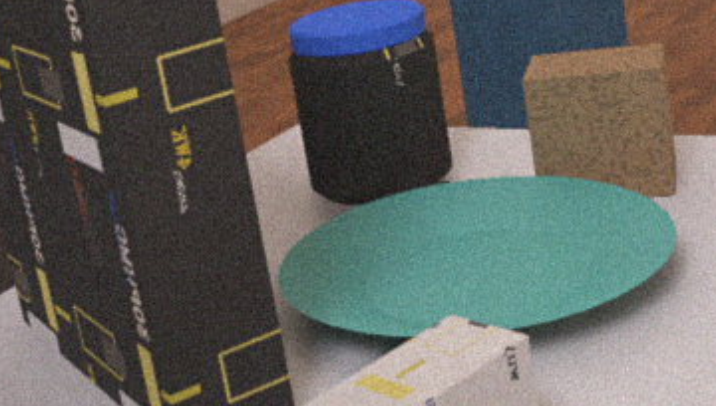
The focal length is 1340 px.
1. depth of the box @ <104, 84>
A rough figure will do. Write numbers in words.
five hundred millimetres
2. depth of the plate @ <478, 255>
A rough figure will do. Write numbers in words.
seven hundred two millimetres
3. depth of the spot at pixel <327, 369>
A rough figure will do. Write numbers in words.
six hundred seventeen millimetres
4. depth of the jar @ <368, 100>
A rough figure will do. Write numbers in words.
seven hundred eighty millimetres
5. depth of the spot at pixel <339, 363>
A rough figure will do. Write numbers in words.
six hundred twenty millimetres
6. depth of the spot at pixel <637, 50>
A rough figure will do. Write numbers in words.
seven hundred fifty-eight millimetres
